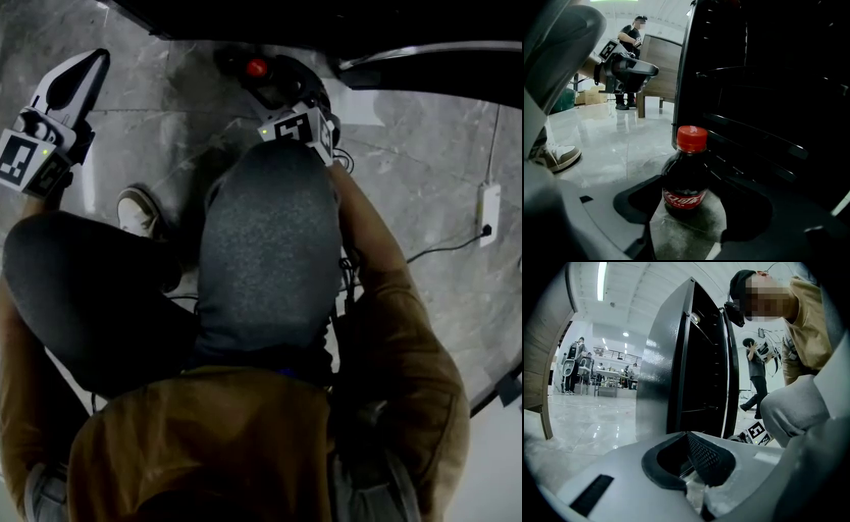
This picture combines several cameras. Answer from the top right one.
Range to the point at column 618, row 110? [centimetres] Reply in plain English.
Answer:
From where the picture was taken, the point at column 618, row 110 is about 103.9 centimetres away.
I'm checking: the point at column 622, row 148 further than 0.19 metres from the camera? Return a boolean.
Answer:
true
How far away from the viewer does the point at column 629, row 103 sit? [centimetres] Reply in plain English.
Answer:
The point at column 629, row 103 lies at roughly 139.3 centimetres from the camera.
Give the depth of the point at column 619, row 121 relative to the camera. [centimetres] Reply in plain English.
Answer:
From the lens, the point at column 619, row 121 is about 59.2 centimetres away.
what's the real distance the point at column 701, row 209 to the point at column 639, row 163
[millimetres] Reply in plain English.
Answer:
The distance of the point at column 701, row 209 from the point at column 639, row 163 is about 208 millimetres.
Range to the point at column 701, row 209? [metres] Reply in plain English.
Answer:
The distance from the camera to the point at column 701, row 209 is 0.130 metres.
